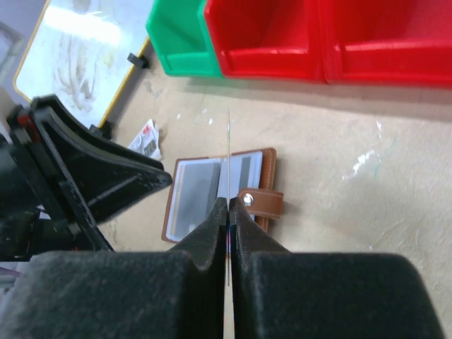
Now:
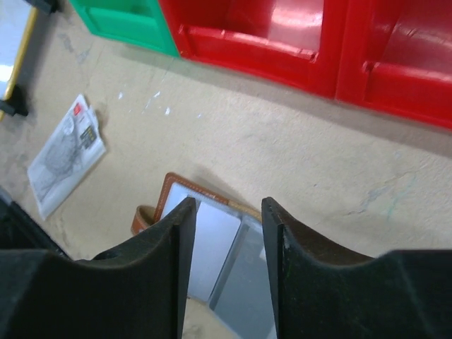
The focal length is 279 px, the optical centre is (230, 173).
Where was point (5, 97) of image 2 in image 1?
[99, 125]
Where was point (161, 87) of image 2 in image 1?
[208, 106]
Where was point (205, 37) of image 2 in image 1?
[238, 54]
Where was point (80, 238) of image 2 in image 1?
[126, 234]
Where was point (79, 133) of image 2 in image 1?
[144, 146]
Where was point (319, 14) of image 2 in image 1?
hidden
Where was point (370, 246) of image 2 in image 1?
[362, 203]
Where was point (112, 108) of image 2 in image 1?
[171, 126]
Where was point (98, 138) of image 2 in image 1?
[157, 148]
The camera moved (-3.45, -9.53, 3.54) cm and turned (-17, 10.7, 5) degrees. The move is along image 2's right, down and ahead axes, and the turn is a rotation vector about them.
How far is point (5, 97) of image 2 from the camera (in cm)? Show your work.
Match in image 1: (99, 125)
Lens distortion: small
Without the rotation = (99, 125) rotated by (17, -10.7, -5) degrees = (0, 37)
Shift in y = 37 - 97 = -60 px
Pixels from centre = 37 - 173 = -136 px
Depth = (focal length * move down - pixels from centre * move ahead) / shift = (279 * (-9.53) - (-136) * 3.54) / (-60) = (-2658.87 - (-481.44)) / (-60) = -2177.43 / (-60) = 36.3 cm
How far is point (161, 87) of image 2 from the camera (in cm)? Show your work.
Match in image 1: (208, 106)
Lens distortion: small
Without the rotation = (208, 106) rotated by (17, -10.7, -5) degrees = (136, 9)
Shift in y = 9 - 87 = -78 px
Pixels from centre = 9 - 173 = -164 px
Depth = (focal length * move down - pixels from centre * move ahead) / shift = (279 * (-9.53) - (-164) * 3.54) / (-78) = (-2658.87 - (-580.56)) / (-78) = -2078.31 / (-78) = 26.6 cm
